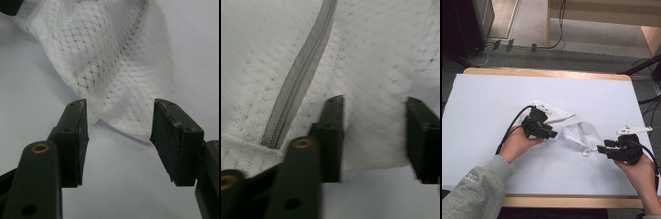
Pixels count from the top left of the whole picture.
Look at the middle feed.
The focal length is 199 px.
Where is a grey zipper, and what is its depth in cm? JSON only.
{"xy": [303, 70], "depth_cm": 13.9}
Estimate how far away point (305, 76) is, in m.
0.137
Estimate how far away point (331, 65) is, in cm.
14.8
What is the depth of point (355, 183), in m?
0.129
